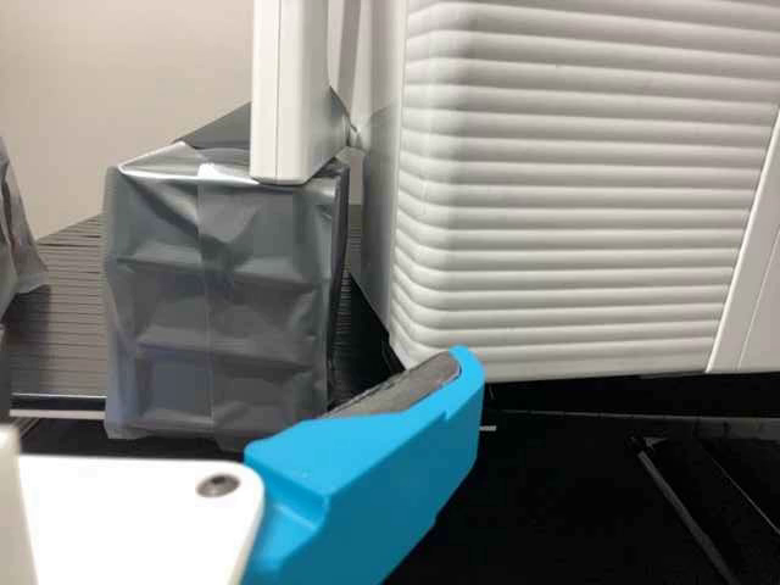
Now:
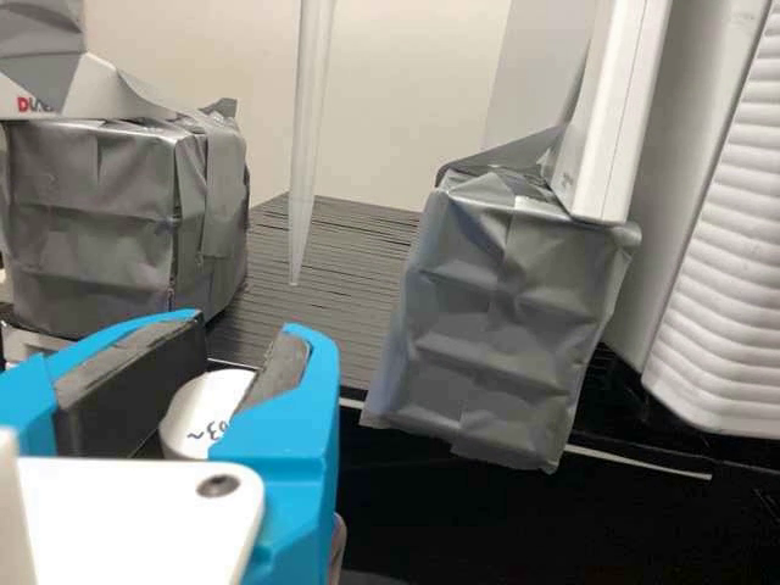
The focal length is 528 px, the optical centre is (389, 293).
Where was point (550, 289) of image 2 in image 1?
[260, 260]
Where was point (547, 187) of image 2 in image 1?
hidden
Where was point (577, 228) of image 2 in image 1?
[270, 192]
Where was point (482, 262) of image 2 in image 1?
[180, 241]
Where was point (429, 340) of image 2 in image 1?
[152, 334]
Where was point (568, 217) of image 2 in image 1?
[255, 181]
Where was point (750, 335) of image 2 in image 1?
[444, 280]
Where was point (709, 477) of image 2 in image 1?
[494, 428]
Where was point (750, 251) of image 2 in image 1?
[423, 193]
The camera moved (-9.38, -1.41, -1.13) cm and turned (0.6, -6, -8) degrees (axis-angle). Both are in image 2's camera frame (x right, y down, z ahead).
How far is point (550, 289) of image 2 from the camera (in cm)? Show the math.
Match in image 1: (260, 260)
Lens distortion: small
With the camera's turn undone = (260, 260) rotated by (-0.6, 6, 8) degrees = (323, 253)
Shift in x = 323 - 550 = -227 px
Pixels from centre = 323 - 389 = -66 px
Depth = (focal length * move right - pixels from centre * move ahead) / shift = (528 * (-9.38) - (-66) * (-1.13)) / (-227) = (-4952.64 - 74.58) / (-227) = -5027.22 / (-227) = 22.1 cm
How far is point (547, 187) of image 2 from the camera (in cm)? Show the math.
Match in image 1: hidden, so can't triangulate
Depth by eye ~ 26.8 cm
